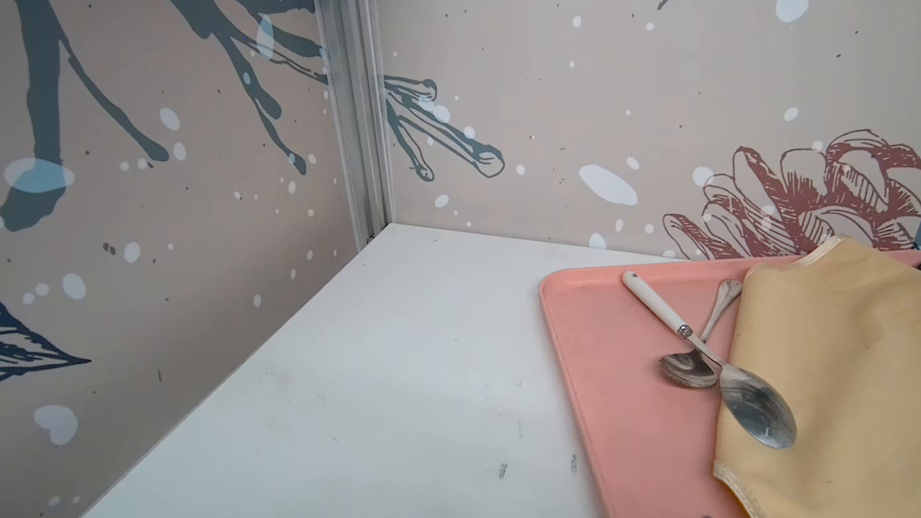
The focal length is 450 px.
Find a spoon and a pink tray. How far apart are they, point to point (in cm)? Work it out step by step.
Spoon: at (762, 412), depth ≈ 26.2 cm
Pink tray: at (646, 423), depth ≈ 27.0 cm
Difference in the image plane ≈ 6.5 cm
Depth difference = 27.0 − 26.2 = 0.8 cm
Distance = √(difference in the image plane² + depth difference²) = √(6.5² + 0.8²) = 6.5 cm
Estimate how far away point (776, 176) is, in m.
0.434
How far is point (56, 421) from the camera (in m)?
0.264
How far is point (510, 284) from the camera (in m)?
0.415
